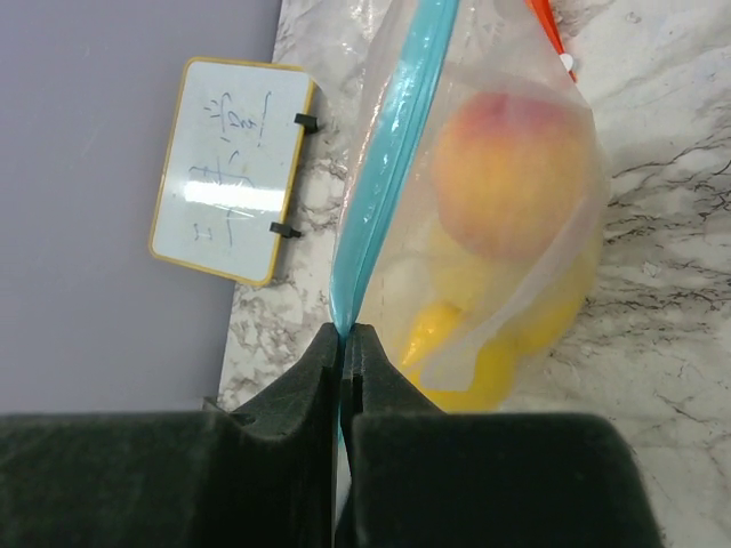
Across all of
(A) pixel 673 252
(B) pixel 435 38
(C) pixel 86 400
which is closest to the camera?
(B) pixel 435 38

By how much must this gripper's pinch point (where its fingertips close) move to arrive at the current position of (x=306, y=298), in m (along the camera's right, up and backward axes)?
(-0.072, -0.011, -0.432)

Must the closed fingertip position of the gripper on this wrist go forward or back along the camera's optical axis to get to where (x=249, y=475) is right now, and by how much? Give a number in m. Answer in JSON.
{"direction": "back", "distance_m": 0.113}

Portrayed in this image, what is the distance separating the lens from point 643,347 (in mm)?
286

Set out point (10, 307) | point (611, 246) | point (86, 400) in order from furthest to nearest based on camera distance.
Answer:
point (86, 400) > point (10, 307) > point (611, 246)

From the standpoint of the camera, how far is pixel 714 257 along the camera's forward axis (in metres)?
0.263

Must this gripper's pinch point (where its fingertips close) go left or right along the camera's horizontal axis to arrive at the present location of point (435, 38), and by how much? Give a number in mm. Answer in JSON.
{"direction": "right", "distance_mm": 26}

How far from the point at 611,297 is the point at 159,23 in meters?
0.715

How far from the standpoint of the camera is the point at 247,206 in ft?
2.020

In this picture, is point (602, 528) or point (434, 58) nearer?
point (602, 528)

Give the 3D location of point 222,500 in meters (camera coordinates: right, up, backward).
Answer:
(-0.010, -0.015, -0.031)

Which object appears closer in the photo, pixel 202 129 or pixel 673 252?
pixel 673 252

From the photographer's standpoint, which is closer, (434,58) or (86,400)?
(434,58)

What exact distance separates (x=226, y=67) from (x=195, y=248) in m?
0.258

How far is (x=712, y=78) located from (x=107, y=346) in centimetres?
75.4

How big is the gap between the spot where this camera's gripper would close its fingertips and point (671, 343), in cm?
23.2

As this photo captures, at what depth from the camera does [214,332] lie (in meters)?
0.769

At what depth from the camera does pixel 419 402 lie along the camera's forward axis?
0.268 feet

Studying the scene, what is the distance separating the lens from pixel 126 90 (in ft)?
2.120

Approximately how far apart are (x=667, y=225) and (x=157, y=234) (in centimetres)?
62.6

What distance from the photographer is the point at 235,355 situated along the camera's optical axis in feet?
2.338

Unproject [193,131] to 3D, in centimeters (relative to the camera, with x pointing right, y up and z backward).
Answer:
(-25.0, 20.8, -64.3)

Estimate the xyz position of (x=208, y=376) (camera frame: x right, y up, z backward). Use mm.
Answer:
(-274, -172, -771)

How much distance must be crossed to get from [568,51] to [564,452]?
1.307ft

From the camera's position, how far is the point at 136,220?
67.3 centimetres

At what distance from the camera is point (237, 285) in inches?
29.43

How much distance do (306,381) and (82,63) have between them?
2.340 feet
